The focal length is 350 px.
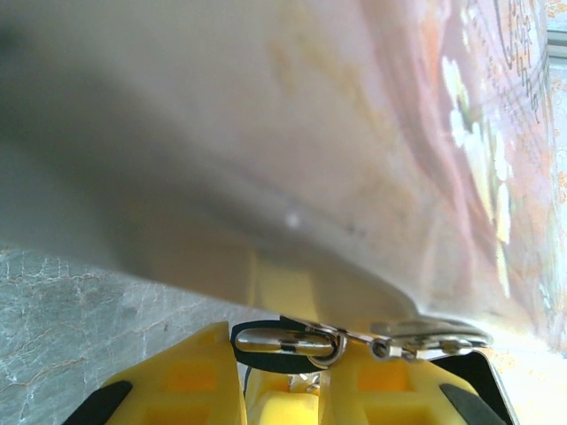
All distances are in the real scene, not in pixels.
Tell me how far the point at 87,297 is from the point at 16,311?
3.6cm

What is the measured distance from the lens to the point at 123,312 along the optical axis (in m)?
0.223

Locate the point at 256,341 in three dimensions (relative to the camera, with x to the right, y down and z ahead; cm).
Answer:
(-0.5, 2.8, 7.5)

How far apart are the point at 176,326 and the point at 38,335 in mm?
112

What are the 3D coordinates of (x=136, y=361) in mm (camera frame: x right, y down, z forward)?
(-103, 108, 251)

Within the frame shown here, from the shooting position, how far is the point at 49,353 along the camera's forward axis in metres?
0.186

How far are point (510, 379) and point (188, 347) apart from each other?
0.631 m

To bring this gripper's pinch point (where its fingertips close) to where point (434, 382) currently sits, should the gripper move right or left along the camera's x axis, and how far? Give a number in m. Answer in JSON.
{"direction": "right", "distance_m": 0.027}

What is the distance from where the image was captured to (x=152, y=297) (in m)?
0.241

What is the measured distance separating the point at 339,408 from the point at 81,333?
0.636 ft

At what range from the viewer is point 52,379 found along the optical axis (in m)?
0.194

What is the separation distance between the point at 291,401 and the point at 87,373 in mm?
162

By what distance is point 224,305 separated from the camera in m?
0.333

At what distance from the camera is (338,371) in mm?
69

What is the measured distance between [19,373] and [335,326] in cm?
19.4

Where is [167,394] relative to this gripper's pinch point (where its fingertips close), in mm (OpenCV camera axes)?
(-20, -3, -34)

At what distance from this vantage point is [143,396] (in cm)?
5.9

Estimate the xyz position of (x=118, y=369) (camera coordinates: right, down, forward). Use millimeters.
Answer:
(-110, 107, 237)

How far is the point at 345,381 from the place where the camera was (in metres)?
0.067

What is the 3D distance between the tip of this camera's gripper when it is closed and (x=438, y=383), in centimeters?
4.2

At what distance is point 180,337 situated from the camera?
0.943 feet
